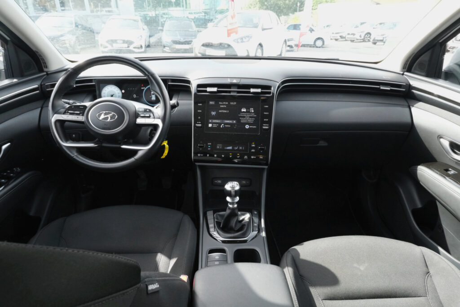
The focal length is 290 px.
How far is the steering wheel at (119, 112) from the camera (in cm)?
92.3
